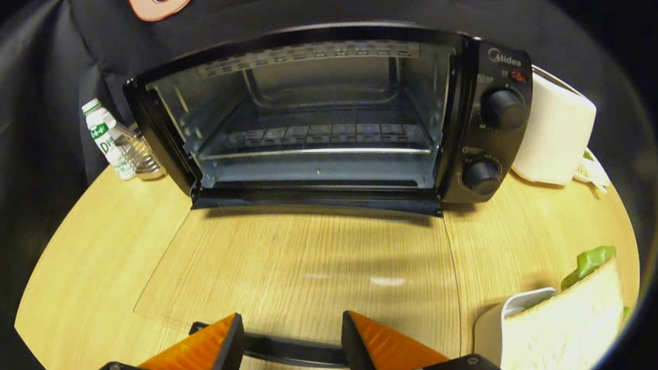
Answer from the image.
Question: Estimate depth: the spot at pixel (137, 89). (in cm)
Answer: 16

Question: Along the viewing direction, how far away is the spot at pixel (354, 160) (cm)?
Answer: 26

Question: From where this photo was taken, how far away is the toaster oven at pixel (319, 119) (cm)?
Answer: 32

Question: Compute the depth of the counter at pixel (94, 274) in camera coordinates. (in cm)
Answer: 20

